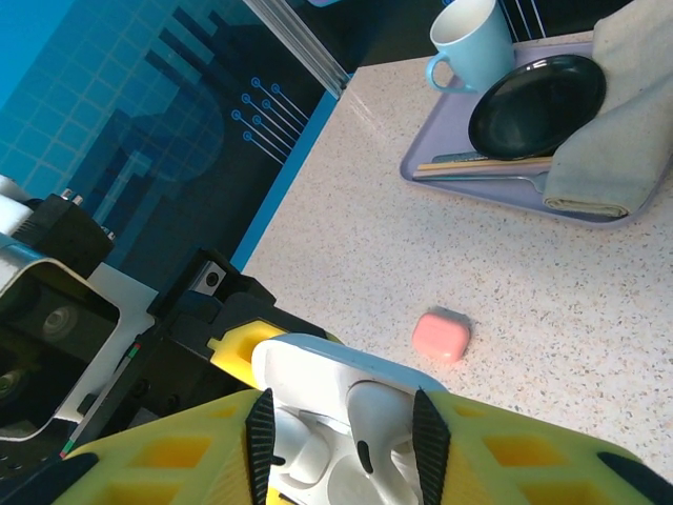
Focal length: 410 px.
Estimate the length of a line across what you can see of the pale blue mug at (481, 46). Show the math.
Actual span ≈ 9.8 cm
Edge pixels: (435, 46), (512, 46)
Apparent span = 512 − 435 = 77 px
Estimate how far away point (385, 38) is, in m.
0.698
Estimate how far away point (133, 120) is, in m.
0.656
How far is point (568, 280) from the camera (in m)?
0.388
